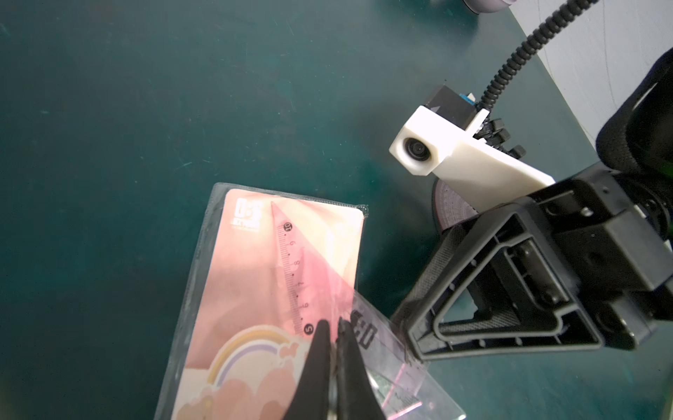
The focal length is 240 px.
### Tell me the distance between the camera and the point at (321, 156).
165 millimetres

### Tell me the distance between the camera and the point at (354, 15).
243 millimetres

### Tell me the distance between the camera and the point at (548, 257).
108 millimetres

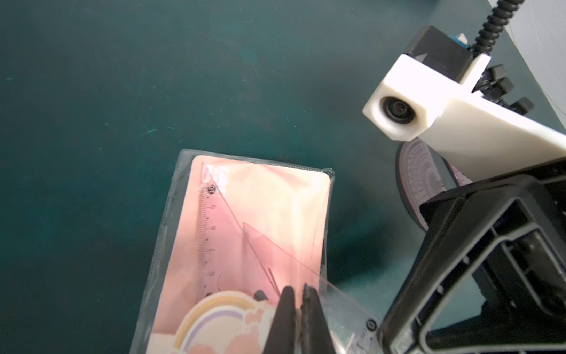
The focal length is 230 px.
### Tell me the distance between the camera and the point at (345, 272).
146 millimetres

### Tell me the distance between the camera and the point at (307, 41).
200 millimetres

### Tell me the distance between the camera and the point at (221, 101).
150 millimetres

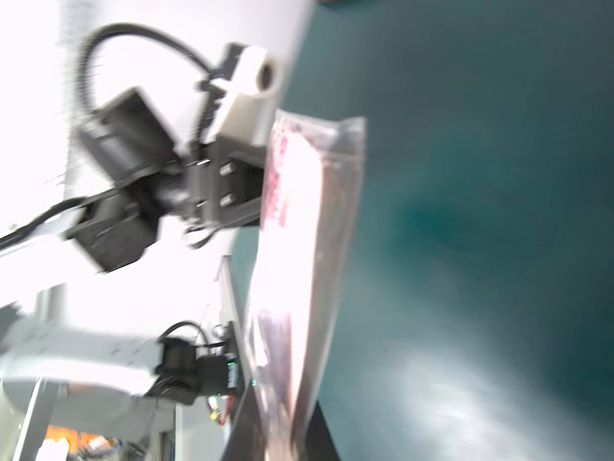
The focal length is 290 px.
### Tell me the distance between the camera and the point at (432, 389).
211 millimetres

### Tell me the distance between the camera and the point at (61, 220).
248 millimetres

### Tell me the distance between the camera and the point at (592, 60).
174 millimetres

